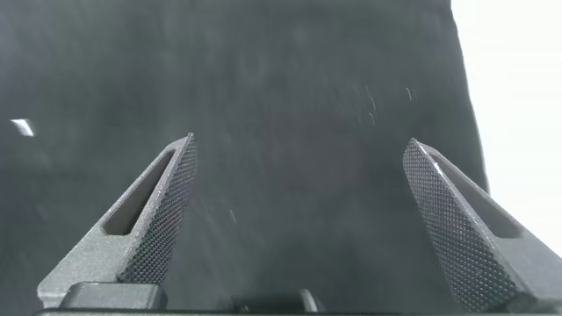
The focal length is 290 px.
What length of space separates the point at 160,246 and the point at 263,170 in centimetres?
21.8

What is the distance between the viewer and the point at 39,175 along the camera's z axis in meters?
0.291

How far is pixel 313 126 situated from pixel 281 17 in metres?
0.147

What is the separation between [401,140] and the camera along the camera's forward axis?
32.2 centimetres

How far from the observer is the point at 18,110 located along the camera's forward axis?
12.04 inches

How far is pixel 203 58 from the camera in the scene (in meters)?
0.334

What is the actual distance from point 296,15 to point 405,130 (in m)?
0.193

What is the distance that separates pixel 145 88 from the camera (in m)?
0.321

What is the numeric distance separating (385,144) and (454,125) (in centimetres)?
8.8

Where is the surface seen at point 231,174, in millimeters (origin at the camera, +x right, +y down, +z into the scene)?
(-51, 15, 304)

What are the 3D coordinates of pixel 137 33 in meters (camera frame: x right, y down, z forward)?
(-0.169, -0.151, 0.337)

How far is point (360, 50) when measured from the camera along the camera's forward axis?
347mm

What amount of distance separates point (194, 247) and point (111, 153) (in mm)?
135

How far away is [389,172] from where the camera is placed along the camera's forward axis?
1.026 ft

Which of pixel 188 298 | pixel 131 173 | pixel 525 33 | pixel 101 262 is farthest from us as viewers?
pixel 525 33

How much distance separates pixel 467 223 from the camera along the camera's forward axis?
86 millimetres

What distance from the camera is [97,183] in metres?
0.293

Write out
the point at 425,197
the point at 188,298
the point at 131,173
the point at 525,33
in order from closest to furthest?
the point at 425,197
the point at 188,298
the point at 131,173
the point at 525,33

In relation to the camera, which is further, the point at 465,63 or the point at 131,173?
the point at 465,63

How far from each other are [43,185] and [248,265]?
225mm

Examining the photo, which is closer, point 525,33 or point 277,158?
point 277,158

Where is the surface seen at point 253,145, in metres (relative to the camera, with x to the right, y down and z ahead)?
(-0.028, -0.017, 0.313)

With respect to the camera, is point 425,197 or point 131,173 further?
point 131,173
